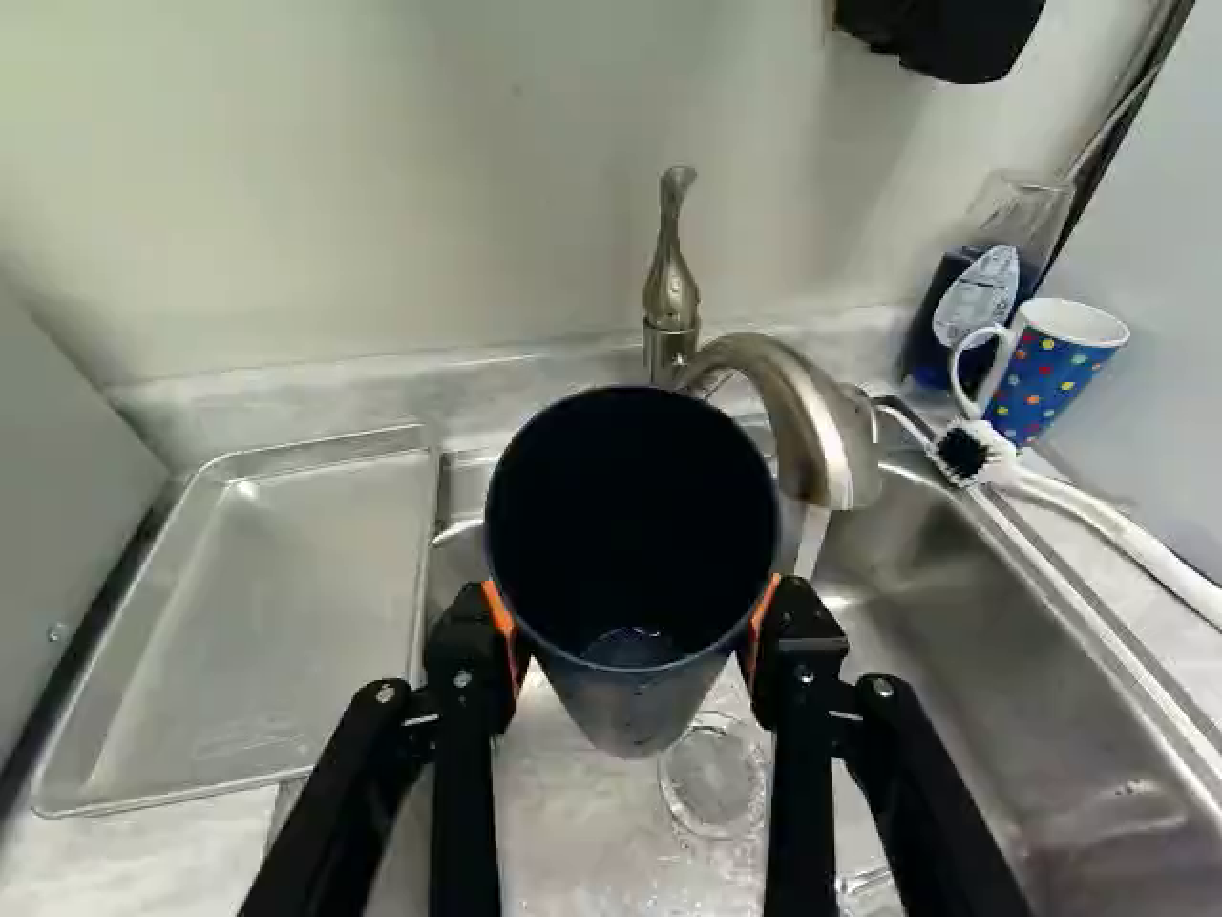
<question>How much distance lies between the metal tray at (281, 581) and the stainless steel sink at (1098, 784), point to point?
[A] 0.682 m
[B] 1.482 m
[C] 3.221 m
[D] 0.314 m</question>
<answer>A</answer>
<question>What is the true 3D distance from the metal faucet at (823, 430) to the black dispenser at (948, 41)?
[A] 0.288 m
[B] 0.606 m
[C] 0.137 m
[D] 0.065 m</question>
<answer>A</answer>
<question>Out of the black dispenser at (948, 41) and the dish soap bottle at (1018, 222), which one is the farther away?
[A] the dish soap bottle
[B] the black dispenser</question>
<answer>A</answer>
